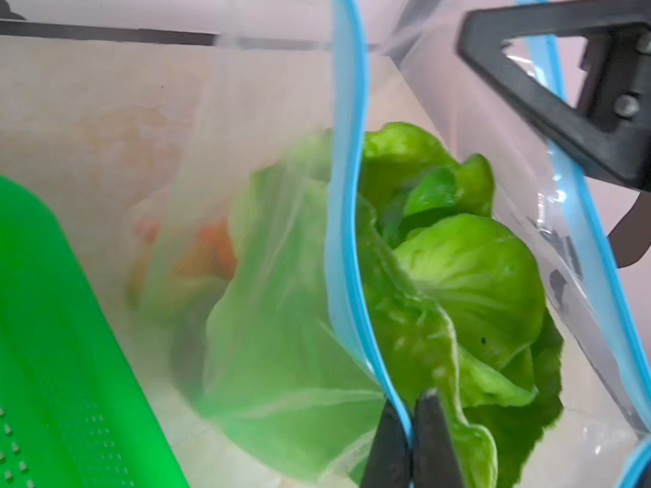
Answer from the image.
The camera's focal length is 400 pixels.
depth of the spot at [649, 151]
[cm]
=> 11.9
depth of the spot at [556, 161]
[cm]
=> 14.0
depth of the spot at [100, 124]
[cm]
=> 42.1
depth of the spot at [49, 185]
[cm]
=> 38.1
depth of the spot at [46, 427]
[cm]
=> 30.3
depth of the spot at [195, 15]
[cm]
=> 54.0
